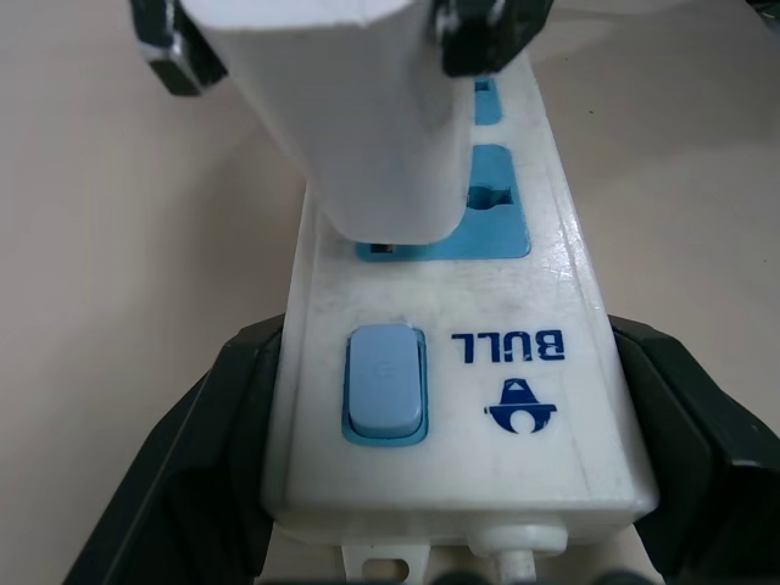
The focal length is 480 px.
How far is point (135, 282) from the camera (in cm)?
12.3
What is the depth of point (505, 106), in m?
0.115
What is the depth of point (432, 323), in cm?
8.3
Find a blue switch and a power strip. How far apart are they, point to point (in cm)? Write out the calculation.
Blue switch: at (386, 379), depth: about 7.5 cm
Power strip: at (489, 354), depth: about 7.9 cm
Difference across the image: about 1.7 cm
Depth difference = 7.9 - 7.5 = 0.4 cm
Distance = sqrt(difference across the image^2 + depth difference^2) = sqrt(1.7^2 + 0.4^2) = 1.7 cm
